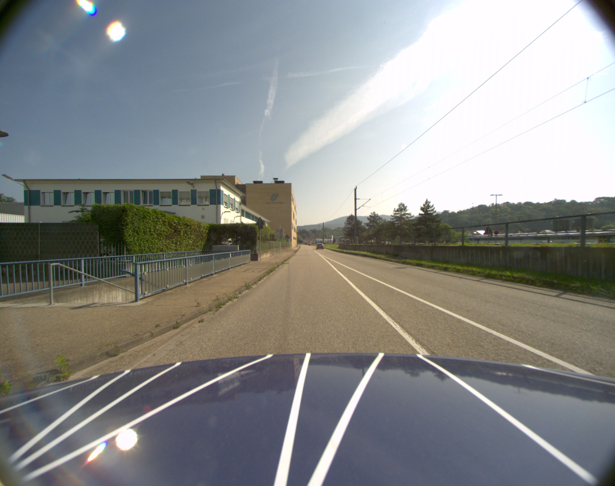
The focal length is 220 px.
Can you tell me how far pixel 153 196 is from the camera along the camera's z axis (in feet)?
92.3

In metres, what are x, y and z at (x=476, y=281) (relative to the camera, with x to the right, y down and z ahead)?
(6.46, 1.39, 8.32)

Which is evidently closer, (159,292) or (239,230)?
(159,292)

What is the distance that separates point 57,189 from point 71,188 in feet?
5.06

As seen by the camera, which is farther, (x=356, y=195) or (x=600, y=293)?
(x=356, y=195)

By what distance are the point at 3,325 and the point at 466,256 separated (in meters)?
15.5

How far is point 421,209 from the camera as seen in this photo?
4637cm

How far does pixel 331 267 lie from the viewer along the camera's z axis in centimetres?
1450

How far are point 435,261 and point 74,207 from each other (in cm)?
3439

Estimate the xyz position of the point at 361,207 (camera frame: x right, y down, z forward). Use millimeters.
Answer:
(8328, -6100, 34464)

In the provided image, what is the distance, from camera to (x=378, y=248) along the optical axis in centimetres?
2299

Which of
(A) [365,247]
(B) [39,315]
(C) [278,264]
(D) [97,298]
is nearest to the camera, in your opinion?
(B) [39,315]

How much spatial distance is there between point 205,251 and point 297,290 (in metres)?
12.8

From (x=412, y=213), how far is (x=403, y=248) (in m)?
44.6

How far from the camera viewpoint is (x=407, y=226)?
189ft

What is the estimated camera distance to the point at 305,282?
30.7ft

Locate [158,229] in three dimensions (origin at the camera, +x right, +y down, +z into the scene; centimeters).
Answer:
(-817, -86, 1173)

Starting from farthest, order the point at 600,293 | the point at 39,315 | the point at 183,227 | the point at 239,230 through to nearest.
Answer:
the point at 239,230 → the point at 183,227 → the point at 600,293 → the point at 39,315

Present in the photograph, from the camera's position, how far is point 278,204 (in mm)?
61034

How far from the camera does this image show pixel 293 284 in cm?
909

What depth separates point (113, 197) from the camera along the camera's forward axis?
22.9m

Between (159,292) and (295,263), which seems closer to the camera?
(159,292)

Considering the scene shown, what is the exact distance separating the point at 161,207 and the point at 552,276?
94.9 feet
